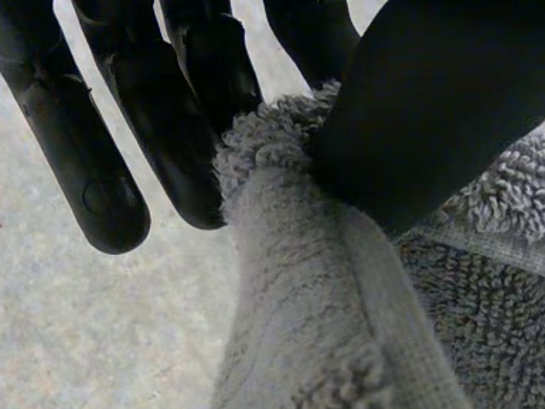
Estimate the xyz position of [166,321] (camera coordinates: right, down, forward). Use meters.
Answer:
(-0.126, 0.140, 0.654)

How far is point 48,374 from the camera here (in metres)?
0.611

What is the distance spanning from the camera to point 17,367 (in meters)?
0.602

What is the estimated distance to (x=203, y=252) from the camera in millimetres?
675

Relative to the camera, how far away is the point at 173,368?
2.139 feet

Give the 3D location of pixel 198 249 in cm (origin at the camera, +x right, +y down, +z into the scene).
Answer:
(-8.9, 5.6, 67.4)

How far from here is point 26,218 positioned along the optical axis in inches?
24.33

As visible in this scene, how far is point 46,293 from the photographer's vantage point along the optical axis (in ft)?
2.026

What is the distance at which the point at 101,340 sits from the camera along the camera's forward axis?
2.068 ft

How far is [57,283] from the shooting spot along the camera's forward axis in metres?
0.622

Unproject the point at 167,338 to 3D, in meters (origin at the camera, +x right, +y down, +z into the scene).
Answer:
(-0.124, 0.160, 0.653)

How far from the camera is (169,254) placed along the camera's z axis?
66.2 centimetres
